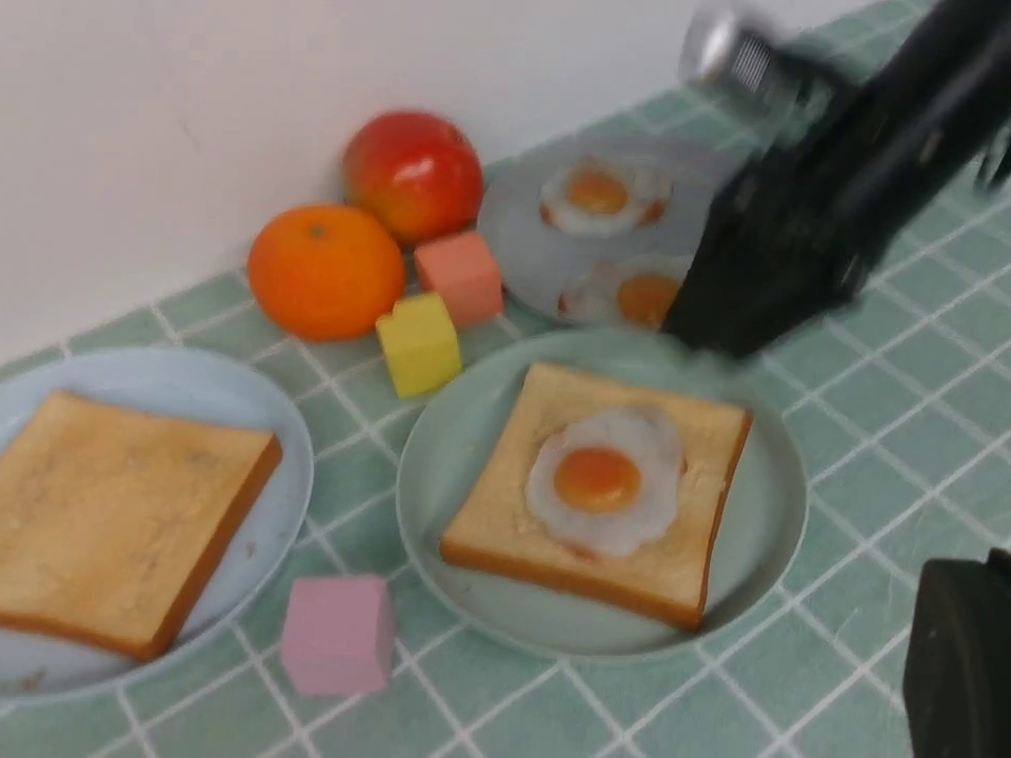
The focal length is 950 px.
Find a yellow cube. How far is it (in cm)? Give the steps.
Position in the image: (420, 340)
Opposite edges: (406, 298), (433, 389)
Size in pixels = √((433 − 406)² + (389 − 298)²) = 95 px
Actual size ≈ 4.9 cm
Distance = focal length × actual size / size in pixels = 950 × 4.9 / 95 = 49.0 cm
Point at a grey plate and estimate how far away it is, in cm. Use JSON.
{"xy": [551, 259], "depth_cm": 56.5}
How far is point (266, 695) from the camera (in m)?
0.38
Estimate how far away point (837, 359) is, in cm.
52.4
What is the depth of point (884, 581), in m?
0.42
